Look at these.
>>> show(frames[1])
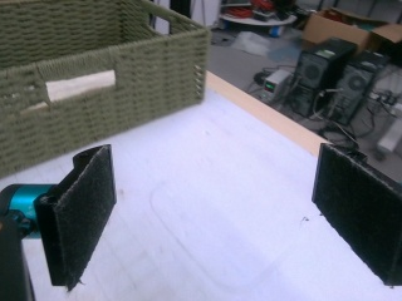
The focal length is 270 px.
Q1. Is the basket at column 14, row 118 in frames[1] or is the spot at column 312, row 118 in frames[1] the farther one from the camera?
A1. The spot at column 312, row 118 in frames[1]

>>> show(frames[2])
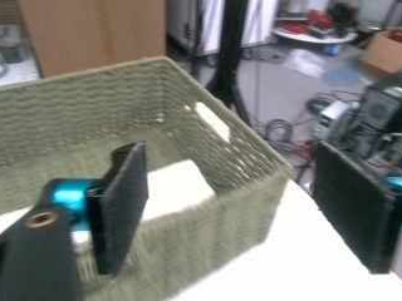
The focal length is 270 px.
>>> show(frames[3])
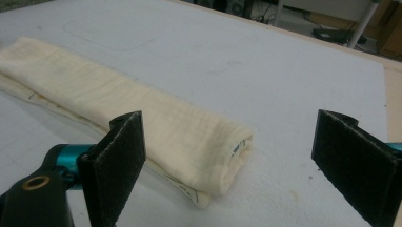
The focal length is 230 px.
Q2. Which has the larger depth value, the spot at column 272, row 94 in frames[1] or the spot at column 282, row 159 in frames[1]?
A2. The spot at column 272, row 94 in frames[1]

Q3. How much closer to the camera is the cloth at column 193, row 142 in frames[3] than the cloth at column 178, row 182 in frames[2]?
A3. 150 mm

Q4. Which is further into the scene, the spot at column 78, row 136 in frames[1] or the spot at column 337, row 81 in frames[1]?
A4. The spot at column 337, row 81 in frames[1]

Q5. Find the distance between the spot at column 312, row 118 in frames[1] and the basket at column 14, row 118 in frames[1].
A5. 1625 mm

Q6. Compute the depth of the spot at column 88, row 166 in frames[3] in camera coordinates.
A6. 63 mm

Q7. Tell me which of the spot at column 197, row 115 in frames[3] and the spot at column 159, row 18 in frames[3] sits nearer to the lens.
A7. The spot at column 197, row 115 in frames[3]

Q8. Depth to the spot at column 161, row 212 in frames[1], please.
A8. 293 mm

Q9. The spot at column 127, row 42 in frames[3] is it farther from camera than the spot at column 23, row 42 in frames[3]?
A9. Yep

